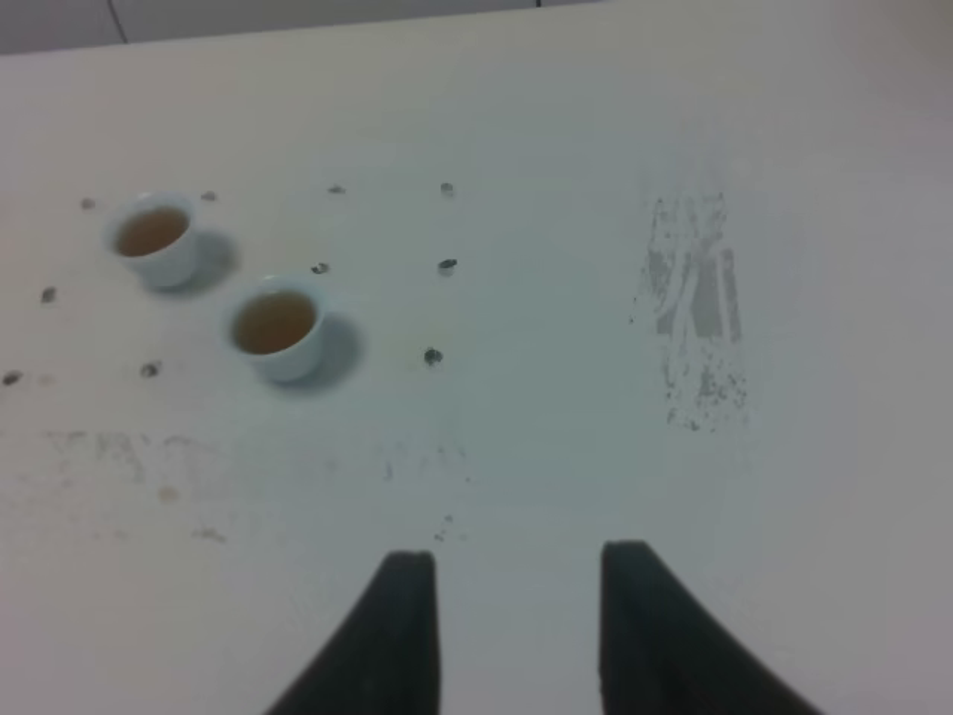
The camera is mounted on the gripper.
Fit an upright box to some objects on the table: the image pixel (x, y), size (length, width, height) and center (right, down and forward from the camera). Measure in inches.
small white cup: [304, 358], [2.0, 1.4, 1.3], [-3.8, -0.1, 18.7] in

